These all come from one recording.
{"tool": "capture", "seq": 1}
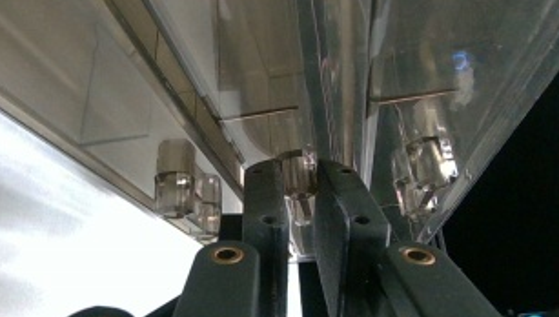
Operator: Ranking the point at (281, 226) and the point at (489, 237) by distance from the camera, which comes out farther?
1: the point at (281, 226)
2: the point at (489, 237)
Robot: 2
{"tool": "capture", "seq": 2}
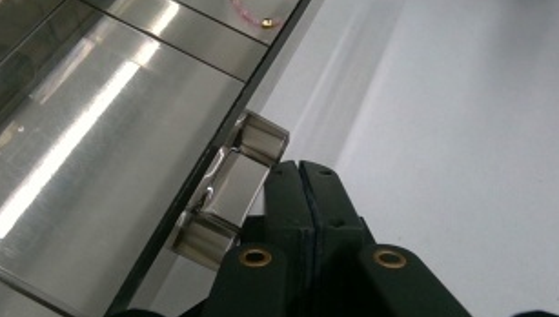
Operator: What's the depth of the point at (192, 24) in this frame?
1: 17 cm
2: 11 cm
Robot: 1
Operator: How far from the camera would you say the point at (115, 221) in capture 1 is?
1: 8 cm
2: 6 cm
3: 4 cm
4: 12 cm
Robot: 4
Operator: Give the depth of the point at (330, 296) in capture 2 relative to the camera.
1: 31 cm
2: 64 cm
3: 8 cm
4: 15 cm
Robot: 3
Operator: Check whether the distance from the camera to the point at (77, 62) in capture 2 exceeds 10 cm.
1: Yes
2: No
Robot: 1
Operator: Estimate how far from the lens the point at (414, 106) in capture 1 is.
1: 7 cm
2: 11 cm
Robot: 1
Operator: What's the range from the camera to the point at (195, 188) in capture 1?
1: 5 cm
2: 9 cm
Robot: 2
